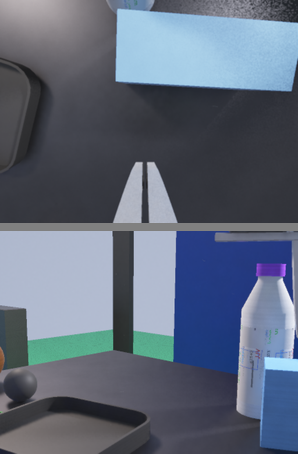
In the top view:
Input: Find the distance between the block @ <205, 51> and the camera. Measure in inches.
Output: approximately 4.9 in
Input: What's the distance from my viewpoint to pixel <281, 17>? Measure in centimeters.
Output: approximately 19.4 cm
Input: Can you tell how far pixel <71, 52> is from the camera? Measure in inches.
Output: approximately 7.5 in
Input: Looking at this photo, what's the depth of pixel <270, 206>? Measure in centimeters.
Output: approximately 23.3 cm
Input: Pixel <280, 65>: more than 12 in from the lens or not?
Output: no
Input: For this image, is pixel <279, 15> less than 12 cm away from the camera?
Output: no
